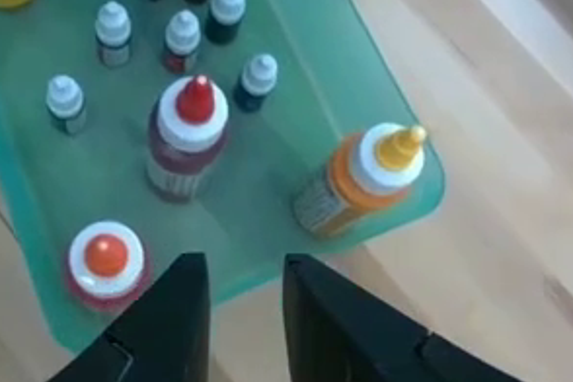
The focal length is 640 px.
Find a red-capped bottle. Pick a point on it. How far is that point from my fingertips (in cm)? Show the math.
Where the fingertips would meet: pixel (260, 289), depth ≈ 10.9 cm
Red-capped bottle: pixel (190, 108), depth ≈ 24.3 cm
Ahead = object depth − fingertip depth = 24.3 − 10.9 = 13.4 cm
Right of the fingertips ≈ -1.4 cm
Down from the fingertips ≈ -4.6 cm
Total distance = √(ahead² + right² + down²) = √(13.4² + (-1.4)² + (-4.6)²) = 14.2 cm
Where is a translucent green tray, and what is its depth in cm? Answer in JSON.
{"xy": [73, 176], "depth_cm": 33.6}
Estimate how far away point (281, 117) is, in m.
0.356
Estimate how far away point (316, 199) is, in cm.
30.5
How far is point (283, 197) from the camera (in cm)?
34.4
